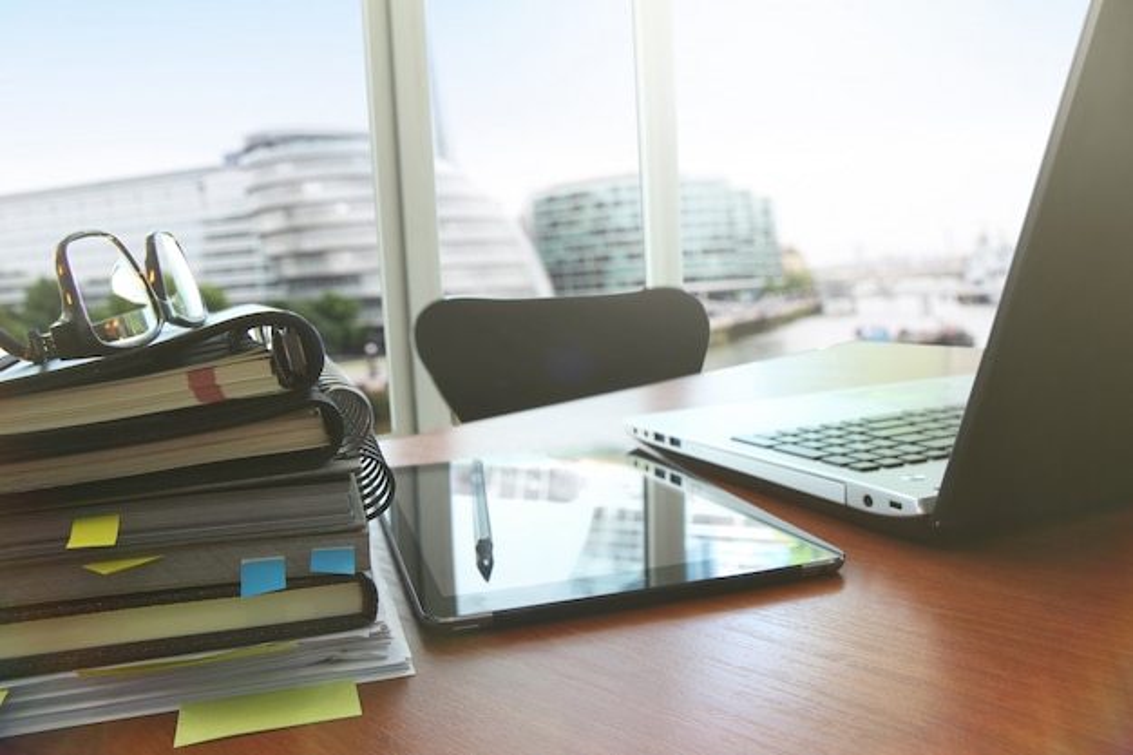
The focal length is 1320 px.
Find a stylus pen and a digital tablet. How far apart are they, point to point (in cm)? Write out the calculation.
Stylus pen: at (482, 524), depth: about 76.1 cm
Digital tablet: at (580, 538), depth: about 72.4 cm
Difference in the image plane: about 5.6 cm
Depth difference = 76.1 - 72.4 = 3.7 cm
Total distance = sqrt(difference in the image plane^2 + depth difference^2) = sqrt(5.6^2 + 3.7^2) = 6.7 cm
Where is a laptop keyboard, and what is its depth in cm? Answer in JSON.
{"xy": [869, 439], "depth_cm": 83.8}
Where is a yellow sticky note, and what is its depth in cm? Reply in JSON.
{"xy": [266, 712], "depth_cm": 57.3}
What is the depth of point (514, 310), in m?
1.675
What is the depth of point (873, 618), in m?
0.637
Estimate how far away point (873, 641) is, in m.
0.613
